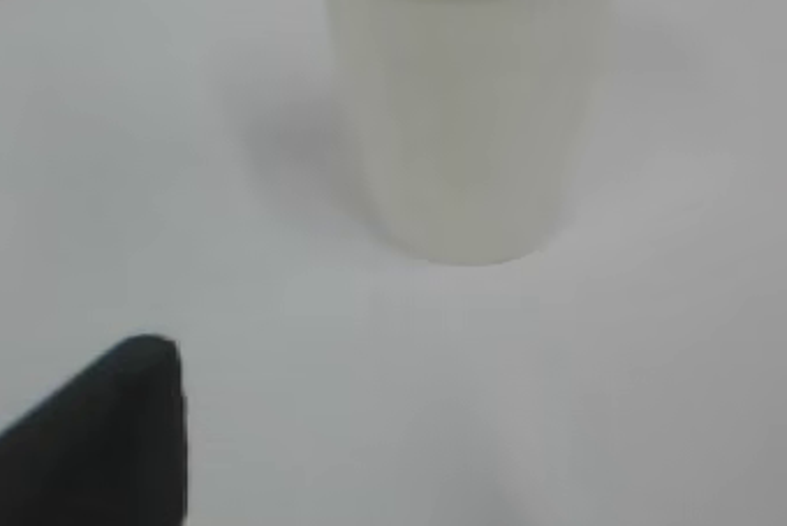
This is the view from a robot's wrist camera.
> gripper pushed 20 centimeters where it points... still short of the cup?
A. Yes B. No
B. No
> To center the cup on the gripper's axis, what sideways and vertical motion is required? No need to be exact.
1 centimeter left and 1 centimeter up.
